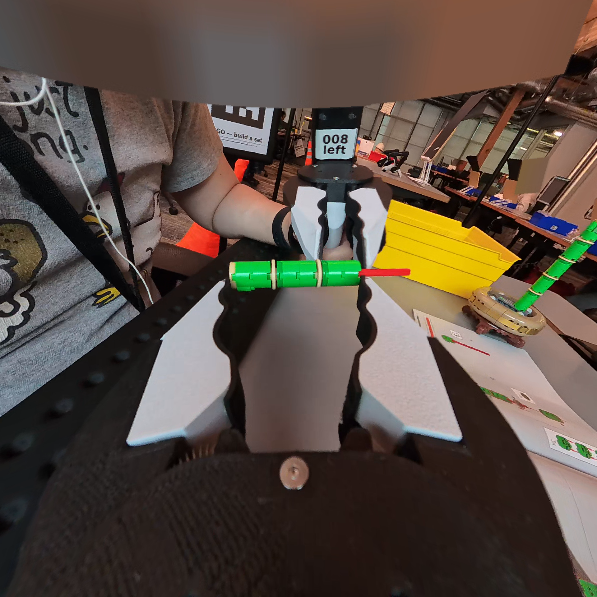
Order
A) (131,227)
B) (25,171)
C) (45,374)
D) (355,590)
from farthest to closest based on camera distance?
(131,227), (45,374), (25,171), (355,590)

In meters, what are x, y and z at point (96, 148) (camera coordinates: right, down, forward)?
(-0.153, -0.114, 0.190)

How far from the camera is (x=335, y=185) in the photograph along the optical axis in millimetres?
230

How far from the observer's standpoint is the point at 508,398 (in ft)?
0.885

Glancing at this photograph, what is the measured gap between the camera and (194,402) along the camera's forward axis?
68 mm

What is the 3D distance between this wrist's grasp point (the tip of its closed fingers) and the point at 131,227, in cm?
19.9

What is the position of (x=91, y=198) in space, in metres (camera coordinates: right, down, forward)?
(-0.165, -0.080, 0.200)

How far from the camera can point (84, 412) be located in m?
0.146

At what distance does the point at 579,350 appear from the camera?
442 mm

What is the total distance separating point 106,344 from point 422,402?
21.2 centimetres

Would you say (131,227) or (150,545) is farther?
(131,227)

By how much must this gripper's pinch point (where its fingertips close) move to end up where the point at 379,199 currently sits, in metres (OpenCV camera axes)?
(0.068, -0.068, 0.054)

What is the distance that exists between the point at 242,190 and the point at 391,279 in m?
0.309

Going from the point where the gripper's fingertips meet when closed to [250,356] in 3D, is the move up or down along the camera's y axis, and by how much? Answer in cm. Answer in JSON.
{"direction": "down", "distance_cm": 6.8}

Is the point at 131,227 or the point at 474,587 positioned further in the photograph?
the point at 131,227

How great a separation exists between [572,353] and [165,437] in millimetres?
608

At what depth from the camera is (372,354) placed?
8.3cm

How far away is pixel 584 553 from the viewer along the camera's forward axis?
17.2 cm

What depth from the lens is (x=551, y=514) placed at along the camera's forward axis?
0.157ft

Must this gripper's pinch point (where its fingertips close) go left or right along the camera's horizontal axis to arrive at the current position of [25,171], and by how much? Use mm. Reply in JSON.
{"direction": "left", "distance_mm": 154}

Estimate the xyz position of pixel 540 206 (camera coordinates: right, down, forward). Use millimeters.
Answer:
(3205, -1214, 3320)

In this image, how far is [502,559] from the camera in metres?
0.040

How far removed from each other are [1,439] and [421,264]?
0.532m

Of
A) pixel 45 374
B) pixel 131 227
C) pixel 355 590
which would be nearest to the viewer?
pixel 355 590

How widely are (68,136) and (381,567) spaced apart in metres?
0.264

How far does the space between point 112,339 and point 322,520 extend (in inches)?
8.15

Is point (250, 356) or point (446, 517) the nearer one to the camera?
point (446, 517)
